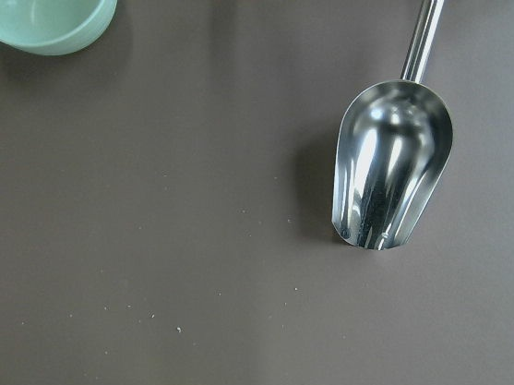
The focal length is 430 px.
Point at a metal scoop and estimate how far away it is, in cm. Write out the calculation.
Pixel: (397, 131)
Edges: (343, 118), (452, 128)
Size in pixels = sqrt((452 - 343)**2 + (128 - 118)**2) = 109 px
Real size ~ 9.1 cm
Depth = focal length * real size / size in pixels = 430 * 9.1 / 109 = 35.9 cm
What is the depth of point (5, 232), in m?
0.405
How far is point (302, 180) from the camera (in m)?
0.401
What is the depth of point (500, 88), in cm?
40.4
